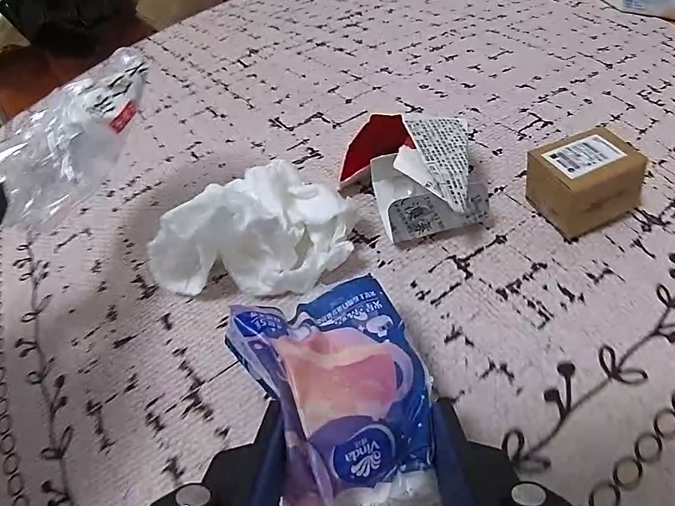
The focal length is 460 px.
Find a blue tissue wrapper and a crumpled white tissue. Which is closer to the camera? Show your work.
Blue tissue wrapper: pixel (350, 416), depth ≈ 11.3 cm
Crumpled white tissue: pixel (257, 234), depth ≈ 16.0 cm
Comparison: 11.3 < 16.0
Answer: blue tissue wrapper
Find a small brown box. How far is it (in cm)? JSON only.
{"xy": [586, 178], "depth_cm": 15.6}
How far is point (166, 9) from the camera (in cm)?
59.8
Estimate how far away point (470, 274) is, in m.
0.17
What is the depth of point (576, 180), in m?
0.16
